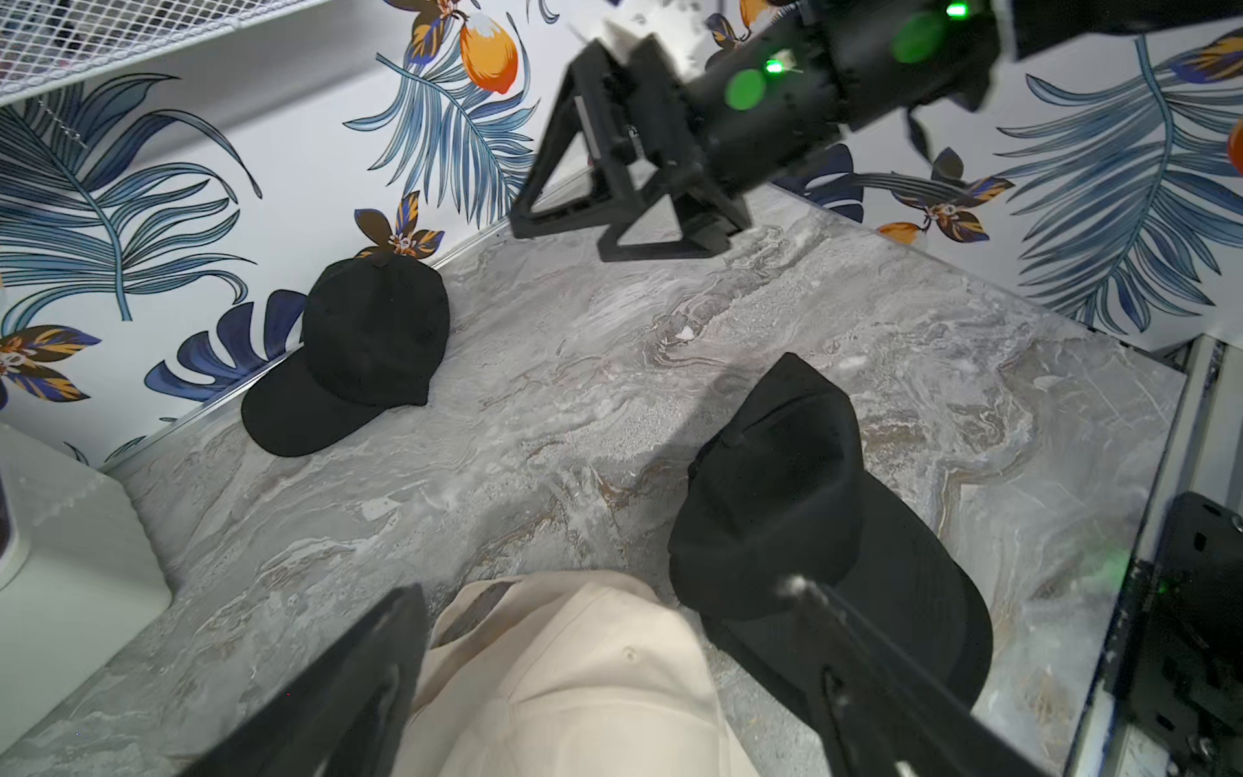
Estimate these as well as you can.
width (the cap seen at <364, 362>): 14.4 centimeters.
distance from camera to the cap seen at <364, 362>: 44.0 centimeters.
